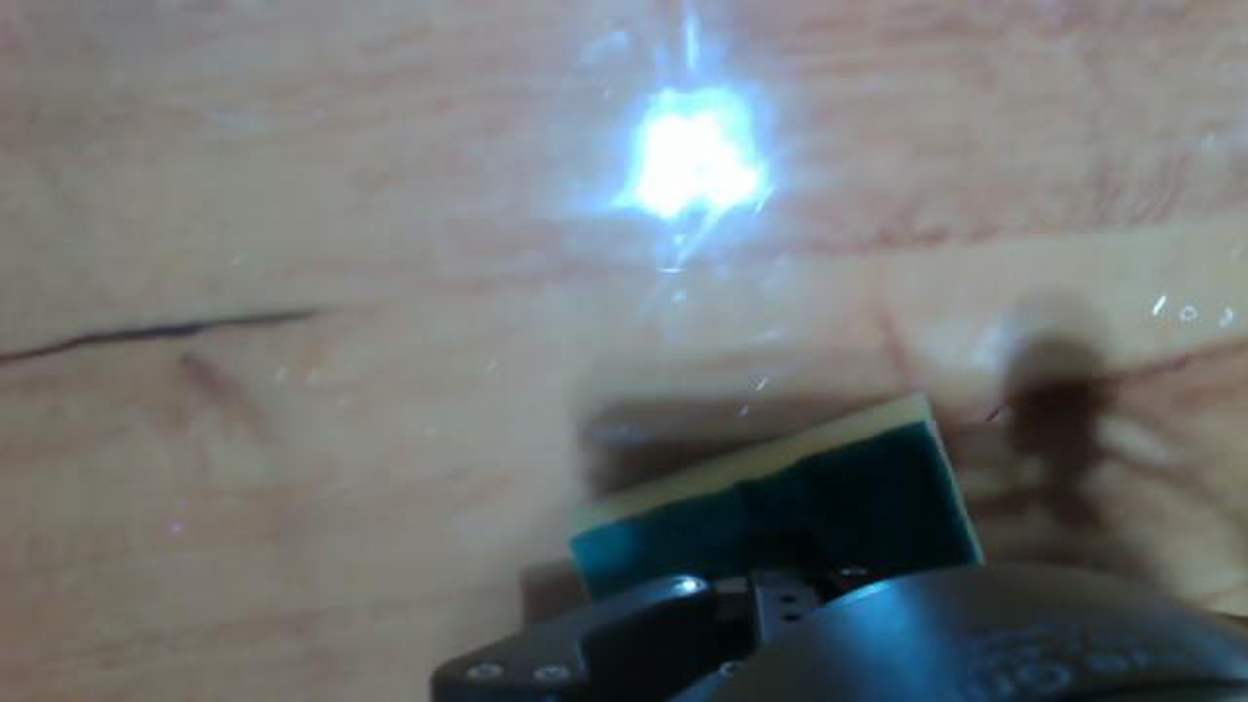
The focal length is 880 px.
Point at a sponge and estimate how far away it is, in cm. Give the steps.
Position in the image: (833, 498)
Edge pixels: (590, 594), (951, 477)
Size in the image = sqrt((951 - 590)**2 + (594 - 477)**2) = 379 px
Real size ~ 8.7 cm
Depth = focal length * real size / size in the image = 880 * 8.7 / 379 = 20.2 cm
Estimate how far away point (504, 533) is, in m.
0.238
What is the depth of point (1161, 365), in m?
0.232
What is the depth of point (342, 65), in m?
0.230
